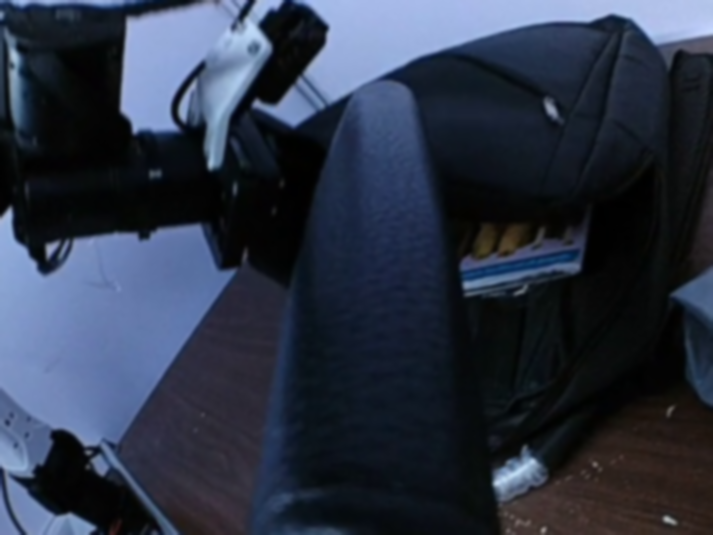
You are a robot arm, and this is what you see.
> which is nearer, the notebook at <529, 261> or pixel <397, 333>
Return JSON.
{"answer": "pixel <397, 333>"}
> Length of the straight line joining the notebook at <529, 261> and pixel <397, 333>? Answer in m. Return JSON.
{"answer_m": 0.344}
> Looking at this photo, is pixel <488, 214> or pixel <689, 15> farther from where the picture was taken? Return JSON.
{"answer": "pixel <689, 15>"}
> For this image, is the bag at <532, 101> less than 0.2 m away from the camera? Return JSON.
{"answer": false}
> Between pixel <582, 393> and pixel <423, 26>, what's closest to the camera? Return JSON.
{"answer": "pixel <582, 393>"}
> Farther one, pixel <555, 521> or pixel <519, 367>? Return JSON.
{"answer": "pixel <519, 367>"}
